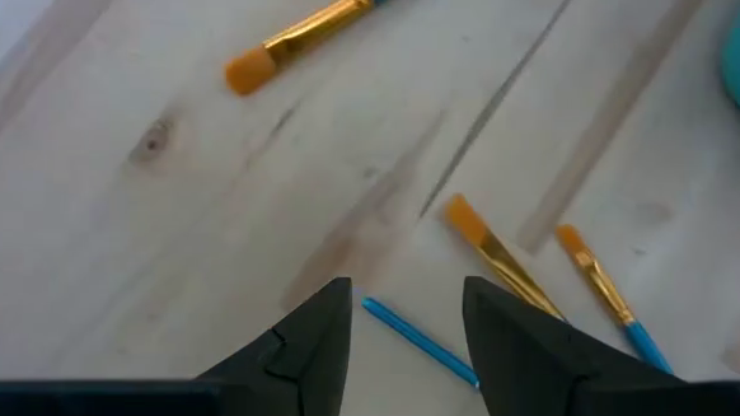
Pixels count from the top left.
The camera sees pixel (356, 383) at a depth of 135 mm.
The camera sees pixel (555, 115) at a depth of 150 mm.
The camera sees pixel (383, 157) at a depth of 139 mm.
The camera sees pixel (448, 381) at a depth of 140 mm.
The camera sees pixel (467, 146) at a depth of 144 mm.
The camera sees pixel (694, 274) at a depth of 158 mm.
